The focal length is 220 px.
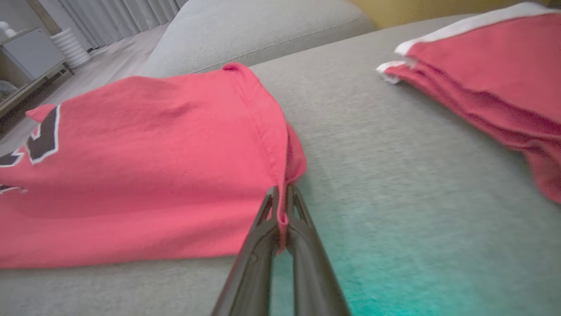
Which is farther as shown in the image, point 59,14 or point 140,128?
point 59,14

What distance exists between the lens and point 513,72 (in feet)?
0.359

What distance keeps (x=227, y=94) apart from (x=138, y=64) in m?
2.215

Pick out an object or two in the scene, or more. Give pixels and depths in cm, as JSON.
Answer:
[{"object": "red garment", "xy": [482, 79], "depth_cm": 11.3}, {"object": "red hem", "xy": [281, 193], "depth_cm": 9.8}]

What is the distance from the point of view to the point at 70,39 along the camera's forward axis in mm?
2249

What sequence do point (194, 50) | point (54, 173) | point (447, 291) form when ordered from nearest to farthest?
point (447, 291), point (54, 173), point (194, 50)

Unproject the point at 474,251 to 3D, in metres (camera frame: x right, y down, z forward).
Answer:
(0.082, 0.032, 0.088)

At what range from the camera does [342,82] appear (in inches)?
7.47

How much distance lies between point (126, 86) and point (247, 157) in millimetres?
133

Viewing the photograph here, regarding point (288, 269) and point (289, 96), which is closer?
point (288, 269)

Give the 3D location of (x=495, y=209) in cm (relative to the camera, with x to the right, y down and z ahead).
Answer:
(10.0, 1.6, 9.6)

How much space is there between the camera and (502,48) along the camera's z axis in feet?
0.408

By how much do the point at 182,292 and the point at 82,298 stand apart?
0.196 ft

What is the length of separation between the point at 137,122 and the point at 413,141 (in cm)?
19.4

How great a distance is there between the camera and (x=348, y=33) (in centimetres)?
43.8

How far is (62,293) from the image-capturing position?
0.112m

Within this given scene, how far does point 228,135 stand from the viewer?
14.8cm

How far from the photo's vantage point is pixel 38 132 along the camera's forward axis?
15.4 cm
